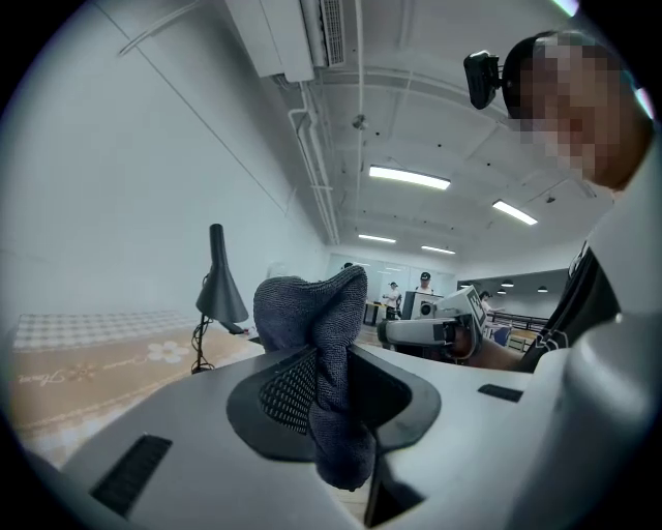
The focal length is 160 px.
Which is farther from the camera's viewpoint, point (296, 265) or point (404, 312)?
point (296, 265)

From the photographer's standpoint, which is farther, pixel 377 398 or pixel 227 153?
pixel 227 153

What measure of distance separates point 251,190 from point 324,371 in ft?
6.418

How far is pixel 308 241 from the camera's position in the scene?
12.777ft

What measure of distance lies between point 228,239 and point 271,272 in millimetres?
971

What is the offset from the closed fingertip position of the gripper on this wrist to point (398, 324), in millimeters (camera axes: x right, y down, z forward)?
(64, 8, 41)

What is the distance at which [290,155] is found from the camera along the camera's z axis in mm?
2202

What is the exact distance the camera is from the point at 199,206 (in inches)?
38.30

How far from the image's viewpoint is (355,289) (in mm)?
101

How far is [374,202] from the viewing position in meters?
4.288

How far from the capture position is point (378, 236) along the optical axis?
5285mm

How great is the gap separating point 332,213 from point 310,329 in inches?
143.77

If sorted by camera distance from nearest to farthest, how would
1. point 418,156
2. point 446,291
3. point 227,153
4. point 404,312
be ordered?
point 227,153
point 404,312
point 418,156
point 446,291

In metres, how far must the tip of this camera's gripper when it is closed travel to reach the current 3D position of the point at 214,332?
0.984

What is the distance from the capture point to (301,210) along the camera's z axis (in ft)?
10.216

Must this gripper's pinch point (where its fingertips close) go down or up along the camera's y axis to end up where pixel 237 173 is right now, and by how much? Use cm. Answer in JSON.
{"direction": "up", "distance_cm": 98.2}

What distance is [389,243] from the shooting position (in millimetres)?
5317

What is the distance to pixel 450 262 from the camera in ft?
16.107

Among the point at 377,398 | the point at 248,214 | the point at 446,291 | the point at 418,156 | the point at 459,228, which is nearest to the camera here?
the point at 377,398

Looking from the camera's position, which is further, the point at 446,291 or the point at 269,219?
the point at 446,291

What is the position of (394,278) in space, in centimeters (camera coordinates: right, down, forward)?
(225.5, 44.5, 519.0)

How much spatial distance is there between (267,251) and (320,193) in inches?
58.19

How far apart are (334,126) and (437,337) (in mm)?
3174

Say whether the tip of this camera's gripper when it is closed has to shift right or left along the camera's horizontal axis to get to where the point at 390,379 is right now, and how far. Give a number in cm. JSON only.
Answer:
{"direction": "right", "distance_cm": 2.1}

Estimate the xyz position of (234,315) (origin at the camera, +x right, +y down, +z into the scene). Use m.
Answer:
(-0.250, 0.128, 0.362)

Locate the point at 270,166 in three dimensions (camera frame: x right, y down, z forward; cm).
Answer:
(-78.8, -133.1, 179.0)

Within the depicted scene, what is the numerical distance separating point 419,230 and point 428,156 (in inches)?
116.29
